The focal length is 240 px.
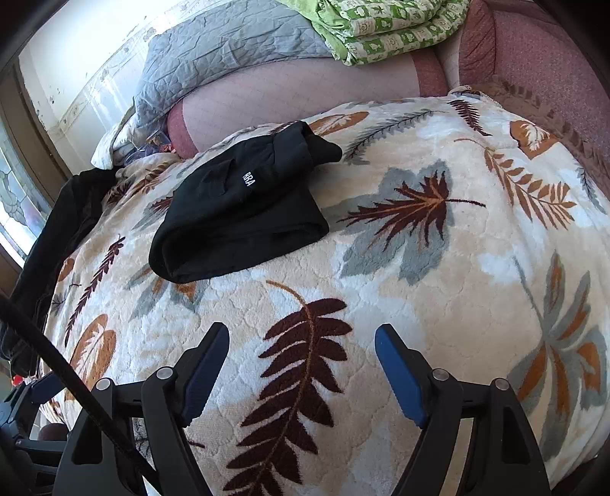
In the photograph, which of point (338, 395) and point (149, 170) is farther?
point (149, 170)

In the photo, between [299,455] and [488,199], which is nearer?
[299,455]

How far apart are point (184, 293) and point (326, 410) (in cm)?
16.8

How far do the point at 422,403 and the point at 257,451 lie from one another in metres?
0.101

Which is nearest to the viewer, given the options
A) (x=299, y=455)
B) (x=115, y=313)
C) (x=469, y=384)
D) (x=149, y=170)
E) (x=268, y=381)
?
(x=469, y=384)

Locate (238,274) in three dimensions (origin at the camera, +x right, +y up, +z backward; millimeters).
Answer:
(-56, -10, -204)

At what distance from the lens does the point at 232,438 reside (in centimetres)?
11.1

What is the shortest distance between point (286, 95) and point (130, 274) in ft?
1.652

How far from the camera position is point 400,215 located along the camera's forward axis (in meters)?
0.191

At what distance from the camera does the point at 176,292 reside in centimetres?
21.2

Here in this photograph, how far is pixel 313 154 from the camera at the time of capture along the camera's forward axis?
0.206m

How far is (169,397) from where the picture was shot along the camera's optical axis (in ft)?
0.204

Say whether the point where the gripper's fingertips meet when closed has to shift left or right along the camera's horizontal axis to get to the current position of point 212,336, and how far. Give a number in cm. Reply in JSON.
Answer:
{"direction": "left", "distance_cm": 4.3}

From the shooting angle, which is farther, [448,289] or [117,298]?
[117,298]

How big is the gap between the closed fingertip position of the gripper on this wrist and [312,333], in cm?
2.2

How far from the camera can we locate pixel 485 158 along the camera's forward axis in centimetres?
18.0

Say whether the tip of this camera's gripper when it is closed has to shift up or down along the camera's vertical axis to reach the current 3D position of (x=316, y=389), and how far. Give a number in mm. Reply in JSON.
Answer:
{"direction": "down", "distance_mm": 37}

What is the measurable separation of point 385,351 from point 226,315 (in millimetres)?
125

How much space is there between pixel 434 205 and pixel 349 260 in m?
0.098

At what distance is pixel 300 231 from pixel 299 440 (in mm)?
155

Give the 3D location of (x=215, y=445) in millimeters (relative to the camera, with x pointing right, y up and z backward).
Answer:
(-54, -116, -109)

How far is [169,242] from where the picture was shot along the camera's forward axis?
0.191 meters

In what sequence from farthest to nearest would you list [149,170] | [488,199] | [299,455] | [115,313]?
[149,170]
[115,313]
[488,199]
[299,455]

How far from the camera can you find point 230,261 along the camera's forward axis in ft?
0.669

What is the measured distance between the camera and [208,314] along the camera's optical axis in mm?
183

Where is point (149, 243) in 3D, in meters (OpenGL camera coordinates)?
(-0.222, 0.028, -0.292)

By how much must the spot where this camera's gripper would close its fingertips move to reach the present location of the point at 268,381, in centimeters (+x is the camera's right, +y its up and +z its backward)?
(-2.2, -3.8, -0.4)
